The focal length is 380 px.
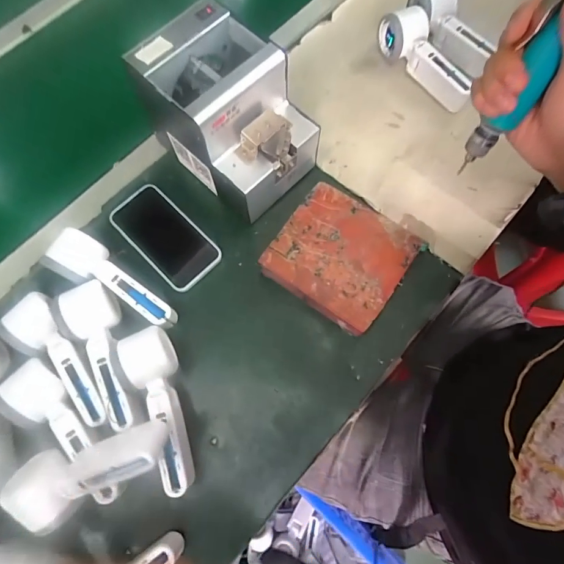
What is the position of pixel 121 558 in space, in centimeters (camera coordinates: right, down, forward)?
(-15.9, 27.4, 37.3)

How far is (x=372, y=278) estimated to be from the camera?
1.362 ft

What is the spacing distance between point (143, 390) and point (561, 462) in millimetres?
360

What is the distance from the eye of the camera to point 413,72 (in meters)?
0.534

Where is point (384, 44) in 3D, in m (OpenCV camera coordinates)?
(0.150, -0.347, 0.548)

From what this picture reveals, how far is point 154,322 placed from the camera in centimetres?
40.9

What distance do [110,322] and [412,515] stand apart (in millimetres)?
446

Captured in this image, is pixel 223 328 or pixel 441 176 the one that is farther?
pixel 441 176

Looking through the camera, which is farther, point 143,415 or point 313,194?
point 313,194

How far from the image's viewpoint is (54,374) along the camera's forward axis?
1.296 feet

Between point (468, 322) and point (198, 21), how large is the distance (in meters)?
0.539

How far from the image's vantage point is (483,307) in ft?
1.945

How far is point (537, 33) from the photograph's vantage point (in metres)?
0.272

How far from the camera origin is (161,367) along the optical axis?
39.2 cm

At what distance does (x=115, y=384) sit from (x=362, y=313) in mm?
270

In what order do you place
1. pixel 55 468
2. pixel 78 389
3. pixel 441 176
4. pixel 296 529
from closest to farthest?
pixel 55 468, pixel 78 389, pixel 441 176, pixel 296 529

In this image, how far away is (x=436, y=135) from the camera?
0.517 m

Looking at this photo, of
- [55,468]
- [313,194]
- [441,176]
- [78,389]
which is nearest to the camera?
[55,468]

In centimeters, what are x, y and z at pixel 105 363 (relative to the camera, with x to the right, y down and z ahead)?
(-18.5, 8.5, 39.3)

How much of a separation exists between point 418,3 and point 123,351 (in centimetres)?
59.9

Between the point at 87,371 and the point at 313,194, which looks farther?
the point at 313,194

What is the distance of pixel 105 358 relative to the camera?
15.53 inches

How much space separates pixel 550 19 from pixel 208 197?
1.208ft
